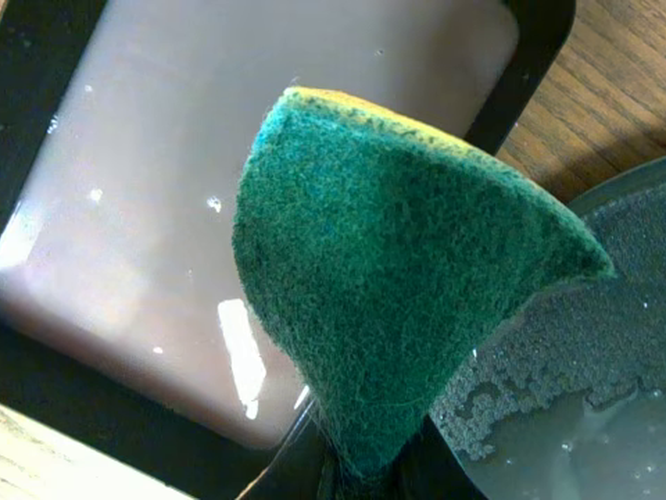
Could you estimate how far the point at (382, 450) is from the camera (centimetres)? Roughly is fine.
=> ~7 cm
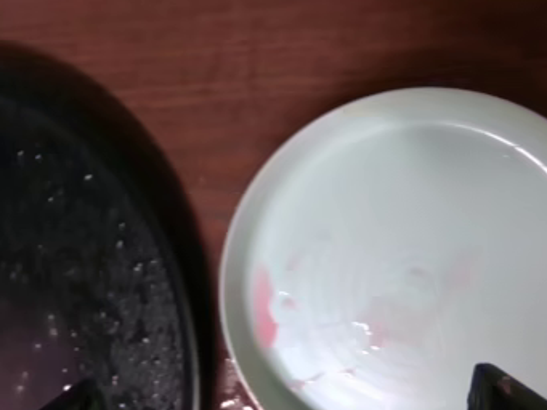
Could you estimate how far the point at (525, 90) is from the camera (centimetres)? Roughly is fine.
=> ~25 cm
